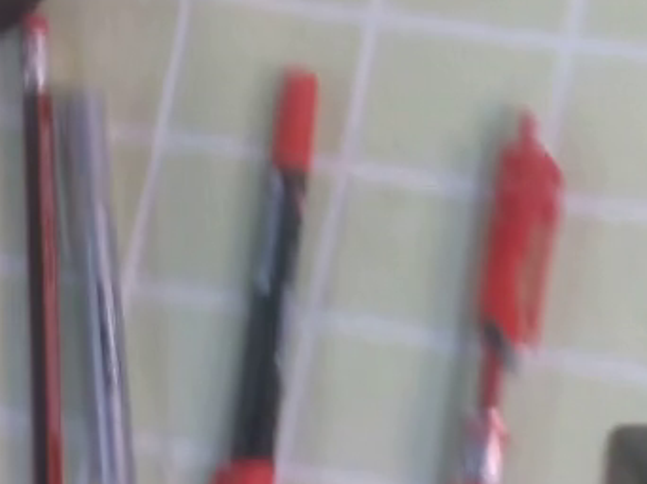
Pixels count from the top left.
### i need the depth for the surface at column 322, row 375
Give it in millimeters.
The camera depth at the surface at column 322, row 375 is 283 millimetres.

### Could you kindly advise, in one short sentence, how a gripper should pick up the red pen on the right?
Close the jaws gently on either side of its barrel, across its narrow width.

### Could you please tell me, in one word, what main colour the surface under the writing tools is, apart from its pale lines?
Green

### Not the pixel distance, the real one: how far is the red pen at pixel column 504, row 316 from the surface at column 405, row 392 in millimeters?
The surface at column 405, row 392 lies at a distance from the red pen at pixel column 504, row 316 of about 30 millimetres.

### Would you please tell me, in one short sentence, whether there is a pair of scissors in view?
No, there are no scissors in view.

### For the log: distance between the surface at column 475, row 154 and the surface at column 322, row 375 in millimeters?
A string stretched from the surface at column 475, row 154 to the surface at column 322, row 375 would measure 67 millimetres.

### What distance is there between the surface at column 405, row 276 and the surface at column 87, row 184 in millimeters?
distance from the surface at column 405, row 276 to the surface at column 87, row 184 is roughly 84 millimetres

